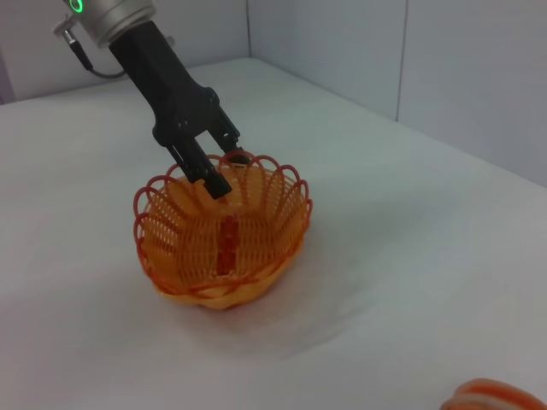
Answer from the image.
<question>How far is the grey wall at (444, 60) from where the picture was taken?</question>
<answer>approximately 0.520 m</answer>
<question>Work out how far point (398, 269) is from the camera's viewpoint.</question>
<answer>approximately 0.380 m</answer>
<question>From the camera, how far is point (304, 301)?</question>
<answer>approximately 0.356 m</answer>
<question>Tell me how much more distant point (267, 38) is than point (297, 149).</question>
<answer>approximately 0.249 m</answer>
